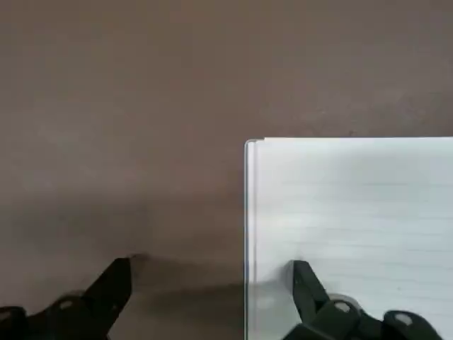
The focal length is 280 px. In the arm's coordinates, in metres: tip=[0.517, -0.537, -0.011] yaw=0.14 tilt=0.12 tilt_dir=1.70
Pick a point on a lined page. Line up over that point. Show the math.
Lined page: at (354, 227)
Spot straight below the gripper: (213, 263)
Gap right in the image ≈ 0.076 m
Gap up in the image ≈ 0.023 m
Image right, in the arm's axes = (cos(yaw), sin(yaw)) = (cos(0.14), sin(0.14)) = (0.990, 0.140)
Image up, in the arm's axes = (-sin(yaw), cos(yaw)) = (-0.140, 0.990)
Move = gap right * image right + gap up * image up = 0.076 * (0.990, 0.140) + 0.023 * (-0.140, 0.990) = (0.072, 0.033) m
Goal = tip + move = (0.517, -0.537) + (0.072, 0.033) = (0.589, -0.504) m
Distance to move = sqrt(0.072^2 + 0.033^2) = 0.079 m
Lined up before the move (within 0.02 m)? 0.079 >= 0.02, so no
